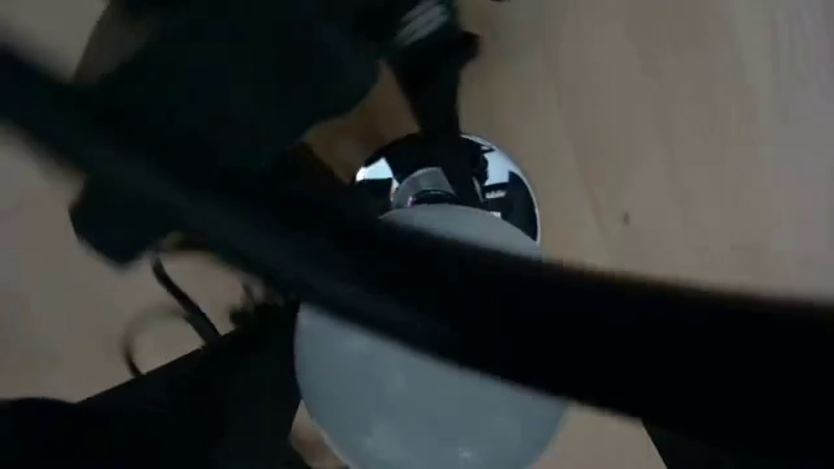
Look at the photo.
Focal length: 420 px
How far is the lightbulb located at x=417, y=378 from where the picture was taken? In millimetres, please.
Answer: 85 millimeters
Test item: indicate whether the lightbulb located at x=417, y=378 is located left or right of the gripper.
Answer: left
